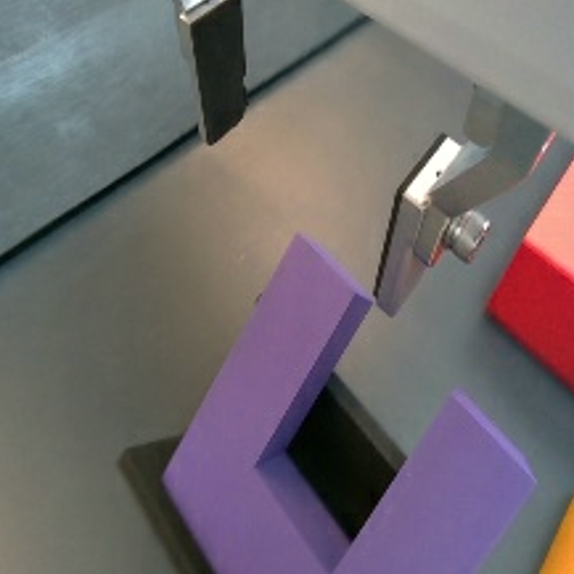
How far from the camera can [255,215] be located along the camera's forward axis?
292mm

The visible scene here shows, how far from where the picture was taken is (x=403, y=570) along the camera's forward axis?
13.5 cm

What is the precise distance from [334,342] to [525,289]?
141 millimetres

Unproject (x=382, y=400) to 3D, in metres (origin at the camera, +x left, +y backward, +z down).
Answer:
(-0.054, -0.235, 0.048)

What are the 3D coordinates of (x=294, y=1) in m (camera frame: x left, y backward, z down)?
(-0.007, -0.372, -0.195)

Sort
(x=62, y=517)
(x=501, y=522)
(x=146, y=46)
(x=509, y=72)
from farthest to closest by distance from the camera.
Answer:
1. (x=146, y=46)
2. (x=62, y=517)
3. (x=501, y=522)
4. (x=509, y=72)

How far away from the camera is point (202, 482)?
0.17 meters

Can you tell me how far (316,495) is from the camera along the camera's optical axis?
180 mm

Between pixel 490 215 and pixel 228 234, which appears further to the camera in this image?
pixel 490 215

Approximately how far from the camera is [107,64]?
0.29 meters

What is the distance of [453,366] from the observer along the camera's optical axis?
0.812 ft

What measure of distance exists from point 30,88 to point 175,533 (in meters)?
0.23

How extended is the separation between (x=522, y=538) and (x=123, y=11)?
1.147 feet

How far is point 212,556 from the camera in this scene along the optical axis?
164mm

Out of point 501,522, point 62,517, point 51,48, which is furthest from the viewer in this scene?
point 51,48

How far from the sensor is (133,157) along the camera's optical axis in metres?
0.30

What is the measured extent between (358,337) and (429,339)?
44mm

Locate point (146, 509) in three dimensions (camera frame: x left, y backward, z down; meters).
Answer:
(0.057, -0.166, 0.068)

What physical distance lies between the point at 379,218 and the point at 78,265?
0.21 m

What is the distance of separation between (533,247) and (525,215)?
102 mm

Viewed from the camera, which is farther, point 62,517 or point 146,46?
point 146,46

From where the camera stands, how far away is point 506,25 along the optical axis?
5.9cm

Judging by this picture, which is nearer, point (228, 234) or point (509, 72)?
point (509, 72)
